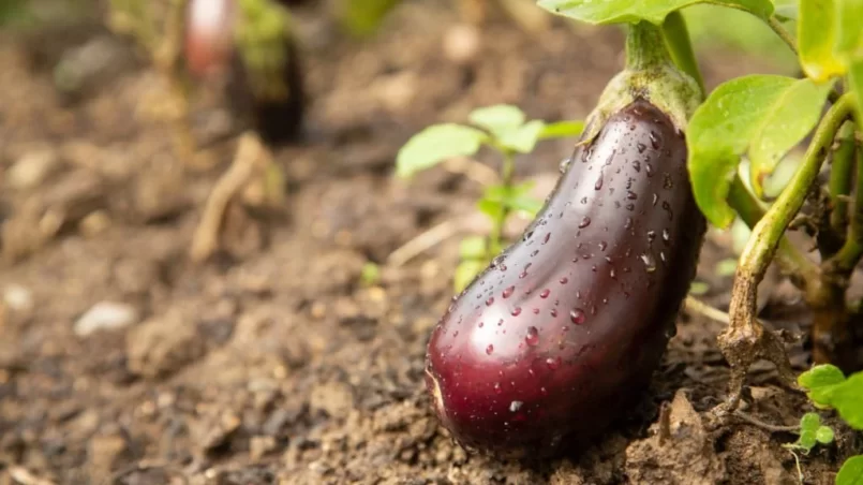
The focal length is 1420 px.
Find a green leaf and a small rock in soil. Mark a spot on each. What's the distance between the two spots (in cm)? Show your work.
Green leaf: pixel (727, 137), depth ≈ 52.1 cm
Small rock in soil: pixel (163, 346), depth ≈ 77.3 cm
Offset in the image plane ≈ 27.2 cm
Depth offset = 77.3 - 52.1 = 25.2 cm
Straight-line distance = √(offset in the image plane² + depth offset²) = √(27.2² + 25.2²) = 37.1 cm
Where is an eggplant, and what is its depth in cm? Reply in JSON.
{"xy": [574, 296], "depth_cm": 55.6}
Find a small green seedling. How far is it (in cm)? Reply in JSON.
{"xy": [494, 196], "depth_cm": 70.5}
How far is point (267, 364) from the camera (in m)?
0.747
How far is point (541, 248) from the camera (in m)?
0.571
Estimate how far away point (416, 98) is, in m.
1.136
